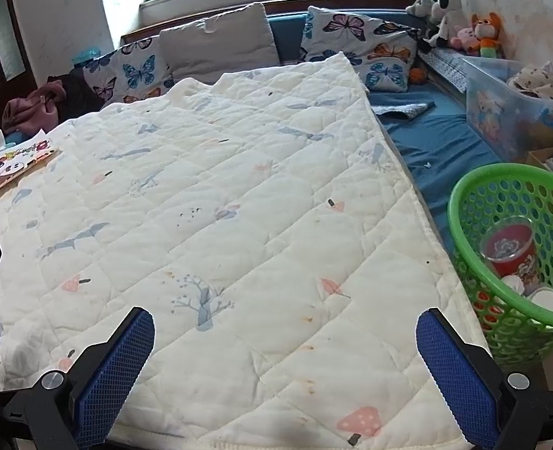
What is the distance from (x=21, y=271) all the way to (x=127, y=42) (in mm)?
2114

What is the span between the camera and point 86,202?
1.264 ft

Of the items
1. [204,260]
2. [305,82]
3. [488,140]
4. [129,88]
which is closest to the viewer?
[204,260]

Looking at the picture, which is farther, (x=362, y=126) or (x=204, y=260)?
(x=362, y=126)

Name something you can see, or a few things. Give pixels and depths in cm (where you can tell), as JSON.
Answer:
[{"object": "clear storage box", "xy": [519, 115]}, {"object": "red printed cup", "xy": [508, 247], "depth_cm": 36.3}]

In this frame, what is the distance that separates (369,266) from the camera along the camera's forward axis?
248 millimetres

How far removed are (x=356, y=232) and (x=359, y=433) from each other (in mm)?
168

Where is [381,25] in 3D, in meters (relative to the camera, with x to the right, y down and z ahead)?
(0.528, -1.009, 1.365)

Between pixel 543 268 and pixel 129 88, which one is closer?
pixel 543 268

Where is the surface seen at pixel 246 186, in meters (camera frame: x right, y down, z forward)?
(-0.032, -0.042, 0.352)

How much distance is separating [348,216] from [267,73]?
0.469 meters

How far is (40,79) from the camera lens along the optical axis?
1.767m

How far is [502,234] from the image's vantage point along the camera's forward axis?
38.5cm

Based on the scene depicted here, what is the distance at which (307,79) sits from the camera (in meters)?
0.592

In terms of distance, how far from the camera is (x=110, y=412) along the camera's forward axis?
6.7 centimetres

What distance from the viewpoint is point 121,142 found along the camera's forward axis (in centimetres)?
51.8

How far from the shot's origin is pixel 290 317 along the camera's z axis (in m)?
0.223

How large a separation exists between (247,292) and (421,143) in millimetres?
908
